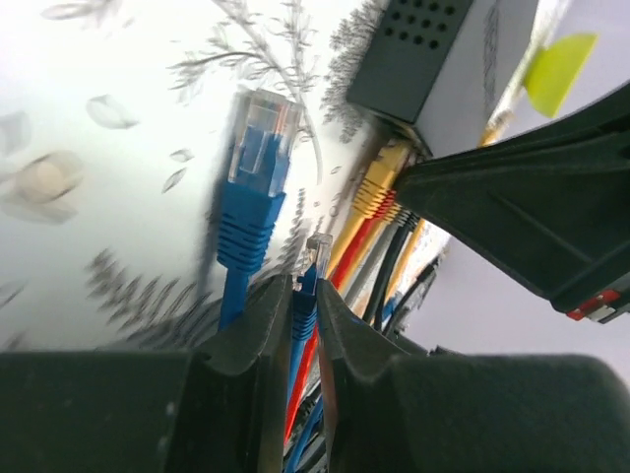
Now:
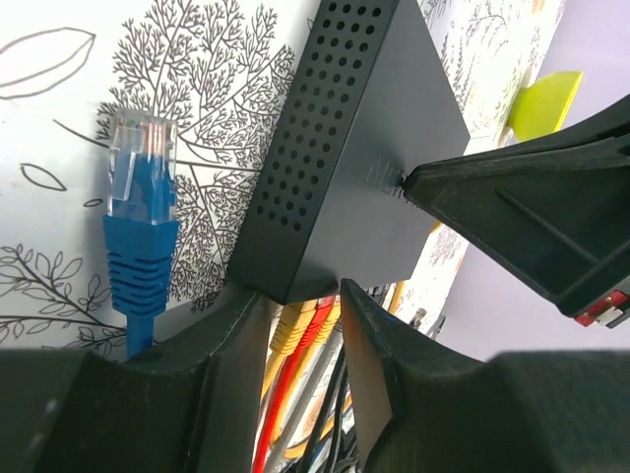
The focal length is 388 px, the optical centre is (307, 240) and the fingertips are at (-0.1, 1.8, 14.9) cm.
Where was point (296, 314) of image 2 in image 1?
[386, 172]
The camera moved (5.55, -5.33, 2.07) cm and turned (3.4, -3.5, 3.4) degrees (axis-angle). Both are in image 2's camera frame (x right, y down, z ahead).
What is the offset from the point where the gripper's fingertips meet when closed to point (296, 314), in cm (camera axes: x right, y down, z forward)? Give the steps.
In image 1: (386, 172)
Lens distortion: small
With the camera's turn undone = (386, 172) rotated by (-3.4, 3.5, -3.4) degrees = (407, 189)
Shift in y = 189 - 314 = -125 px
Pixels from centre = 189 - 240 = -51 px
Depth = (focal length * move down - pixels from centre * move ahead) / shift = (388 * (-5.33) - (-51) * 2.07) / (-125) = (-2068.04 - (-105.57)) / (-125) = -1962.47 / (-125) = 15.7 cm
Right of the camera = (x - centre x) * depth / focal length = (296 - 307) * 15.7 / 388 = -0.4 cm
Down from the camera = (y - centre y) * depth / focal length = (314 - 240) * 15.7 / 388 = 3.0 cm
Offset = (right, down, depth) - fingertips = (-0.4, 3.0, 15.7) - (-0.1, 1.8, 14.9) = (-0.3, 1.2, 0.8) cm
Is that point where the fingertips would close? maybe
